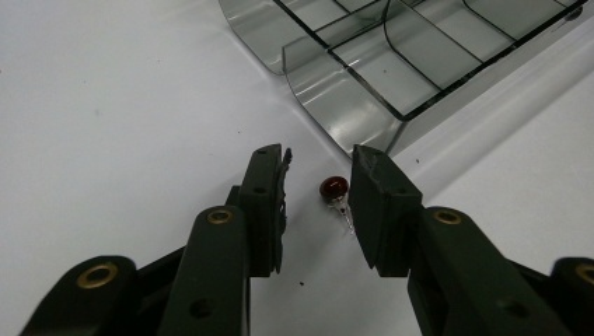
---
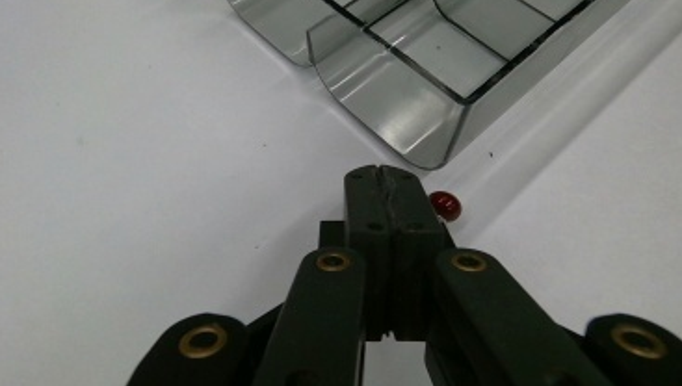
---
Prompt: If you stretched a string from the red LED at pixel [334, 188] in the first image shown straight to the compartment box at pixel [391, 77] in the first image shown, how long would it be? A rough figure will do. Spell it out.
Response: Three inches.

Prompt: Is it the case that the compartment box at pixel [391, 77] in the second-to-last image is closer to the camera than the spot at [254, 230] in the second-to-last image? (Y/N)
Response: N.

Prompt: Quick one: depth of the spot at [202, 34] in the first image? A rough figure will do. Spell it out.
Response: Seven inches.

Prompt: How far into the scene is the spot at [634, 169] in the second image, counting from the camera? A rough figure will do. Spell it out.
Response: Five inches.

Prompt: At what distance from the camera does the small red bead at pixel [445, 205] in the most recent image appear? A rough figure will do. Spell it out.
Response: Five inches.

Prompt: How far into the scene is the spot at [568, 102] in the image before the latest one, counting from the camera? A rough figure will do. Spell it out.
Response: Six inches.

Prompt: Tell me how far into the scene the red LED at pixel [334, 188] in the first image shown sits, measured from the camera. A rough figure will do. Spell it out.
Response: Five inches.

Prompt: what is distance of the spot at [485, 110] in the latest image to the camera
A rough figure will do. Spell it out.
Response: Four inches.

